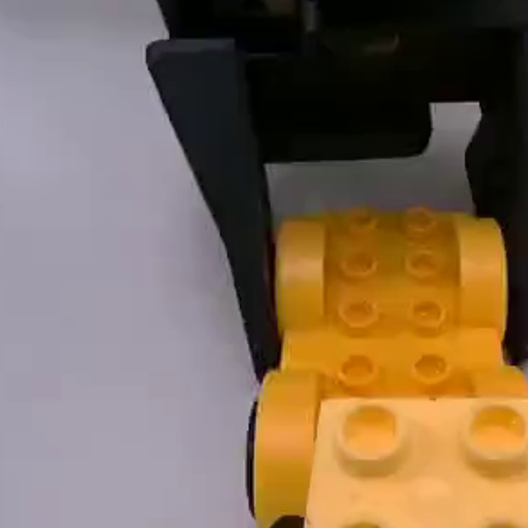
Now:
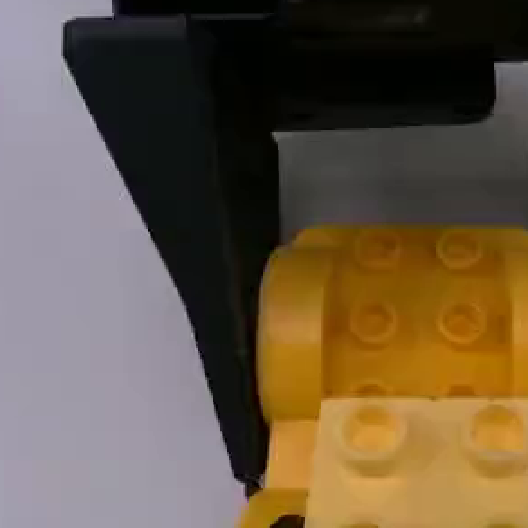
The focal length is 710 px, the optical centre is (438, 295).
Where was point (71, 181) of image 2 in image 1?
[90, 223]
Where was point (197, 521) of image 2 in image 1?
[177, 459]
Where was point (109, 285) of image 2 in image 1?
[116, 294]
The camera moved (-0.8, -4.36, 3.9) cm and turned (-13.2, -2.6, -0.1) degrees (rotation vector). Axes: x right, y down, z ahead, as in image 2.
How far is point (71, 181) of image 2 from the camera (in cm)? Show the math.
Match in image 1: (90, 223)
Lens distortion: small
Corrected for the turn = (90, 223) rotated by (13.2, 2.6, 0.1) degrees = (113, 54)
Disparity in y = 54 − 181 = -127 px
Pixels from centre = 54 − 295 = -241 px
Depth = (focal length × move down − pixels from centre × move ahead) / disparity = (710 × (-4.36) − (-241) × 3.9) / (-127) = (-3095.6 − (-939.9)) / (-127) = -2155.7 / (-127) = 17.0 cm
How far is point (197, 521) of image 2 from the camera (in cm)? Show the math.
Match in image 1: (177, 459)
Lens distortion: small
Corrected for the turn = (177, 459) rotated by (13.2, 2.6, 0.1) degrees = (219, 291)
Disparity in y = 291 − 521 = -230 px
Pixels from centre = 291 − 295 = -4 px
Depth = (focal length × move down − pixels from centre × move ahead) / disparity = (710 × (-4.36) − (-4) × 3.9) / (-230) = (-3095.6 − (-15.6)) / (-230) = -3080 / (-230) = 13.4 cm
